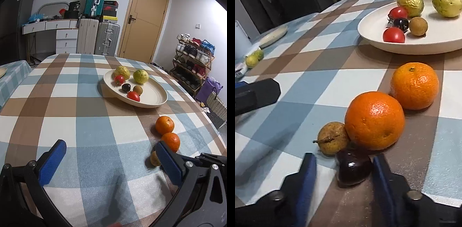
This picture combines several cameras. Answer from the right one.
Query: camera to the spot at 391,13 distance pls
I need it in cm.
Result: 27 cm
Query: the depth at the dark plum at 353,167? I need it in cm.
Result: 12 cm
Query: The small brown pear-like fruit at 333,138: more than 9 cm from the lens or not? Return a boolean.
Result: true
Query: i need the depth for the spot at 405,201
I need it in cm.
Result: 8 cm
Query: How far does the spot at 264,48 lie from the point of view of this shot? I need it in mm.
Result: 858 mm
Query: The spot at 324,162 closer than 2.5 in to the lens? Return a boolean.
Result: false
